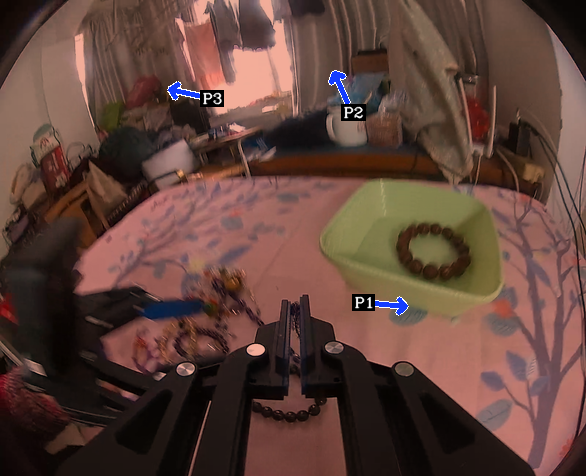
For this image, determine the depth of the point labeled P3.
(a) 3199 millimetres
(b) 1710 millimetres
(b)
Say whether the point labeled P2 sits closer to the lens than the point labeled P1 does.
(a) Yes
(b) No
(b)
